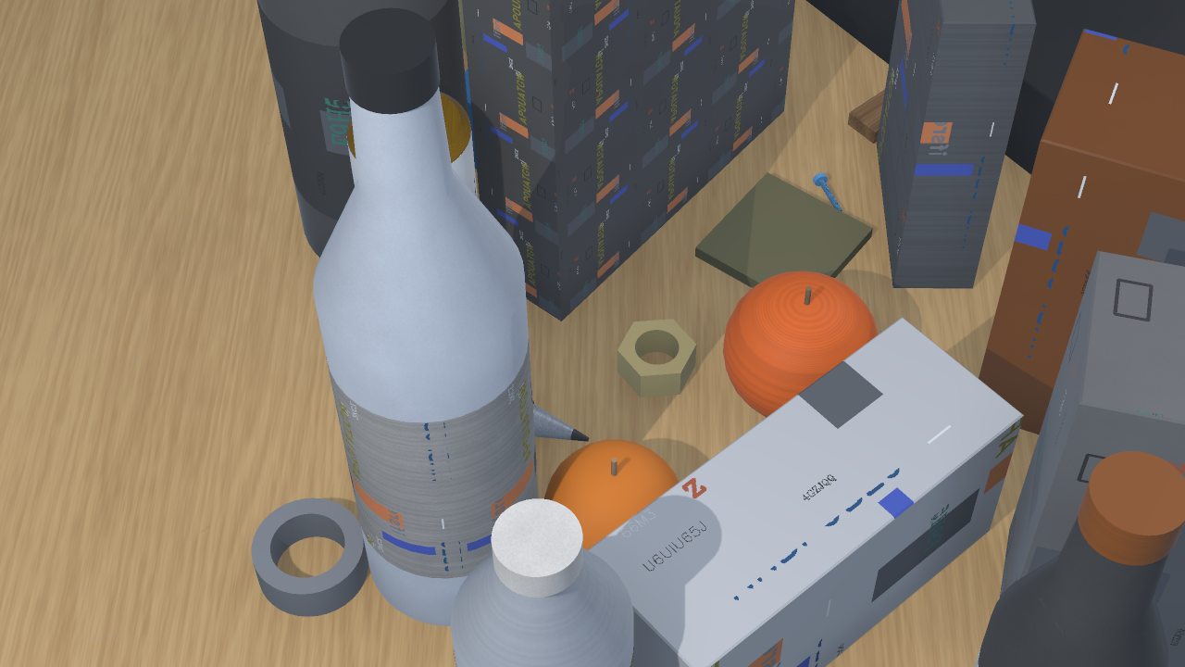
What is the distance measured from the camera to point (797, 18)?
101.3cm

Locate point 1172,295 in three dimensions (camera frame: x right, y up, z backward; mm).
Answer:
(204, 13, -645)

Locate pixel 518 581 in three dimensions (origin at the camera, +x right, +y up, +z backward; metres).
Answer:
(-0.024, -0.080, -0.594)

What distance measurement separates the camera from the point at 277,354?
0.87m

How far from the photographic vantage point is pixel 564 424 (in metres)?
0.83

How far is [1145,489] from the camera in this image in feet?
1.79

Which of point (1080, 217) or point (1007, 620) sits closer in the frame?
point (1007, 620)

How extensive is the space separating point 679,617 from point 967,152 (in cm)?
26.7

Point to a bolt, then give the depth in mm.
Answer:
(821, 182), 931 mm

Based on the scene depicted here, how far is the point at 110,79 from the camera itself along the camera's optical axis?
98.9 cm

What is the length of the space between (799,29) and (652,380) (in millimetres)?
265

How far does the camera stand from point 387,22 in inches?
22.54

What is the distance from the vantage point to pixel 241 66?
0.99 m

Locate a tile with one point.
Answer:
(781, 235)

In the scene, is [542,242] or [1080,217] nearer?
[1080,217]

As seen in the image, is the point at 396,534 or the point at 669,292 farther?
the point at 669,292

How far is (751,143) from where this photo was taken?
0.95 meters

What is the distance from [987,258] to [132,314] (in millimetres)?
419

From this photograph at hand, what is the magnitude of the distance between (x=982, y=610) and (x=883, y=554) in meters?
0.08
